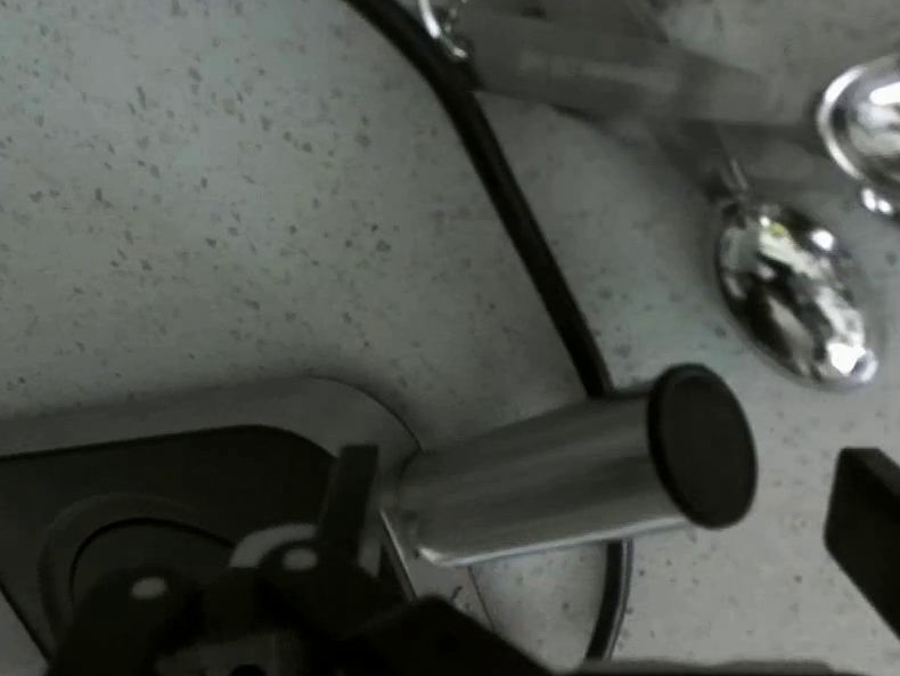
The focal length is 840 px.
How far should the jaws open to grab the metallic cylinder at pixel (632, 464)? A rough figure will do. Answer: 3 cm
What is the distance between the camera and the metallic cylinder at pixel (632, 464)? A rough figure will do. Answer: 16 cm
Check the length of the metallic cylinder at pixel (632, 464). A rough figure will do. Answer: 8 cm
